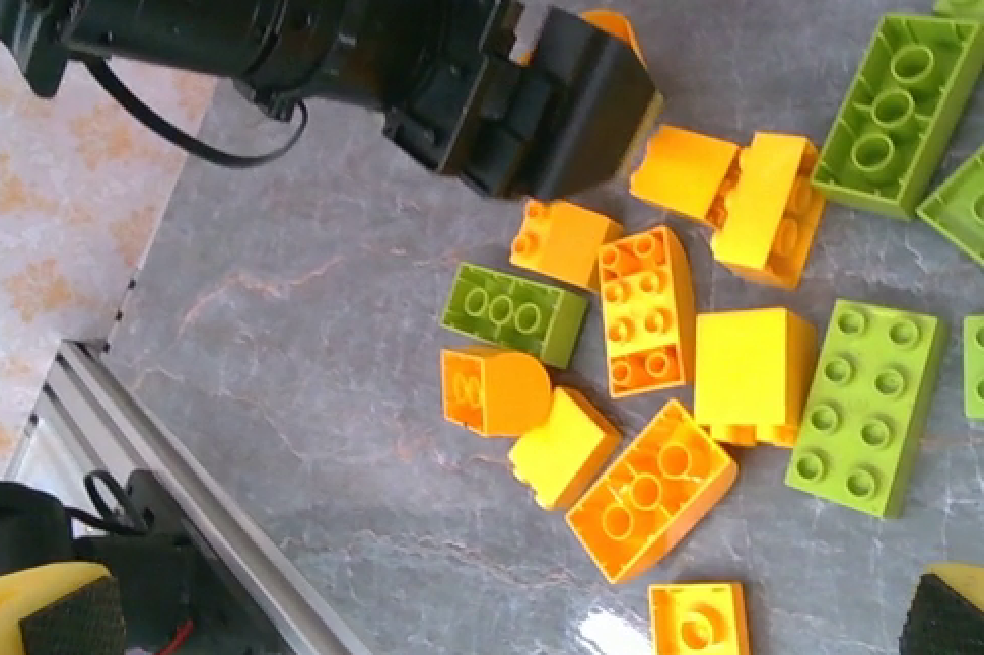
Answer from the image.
- Please report the up or down distance, in the wrist camera image, between the gripper's pointing line and the green lego at column 909, row 94. [metres]
- 0.019 meters up in the wrist view.
- The green lego at column 909, row 94 - right of the hand or not? (yes/no)
- Yes.
- How far away from the fingertips is the small green brick at column 494, row 307 in metres?
- Around 0.264 meters to the small green brick at column 494, row 307.
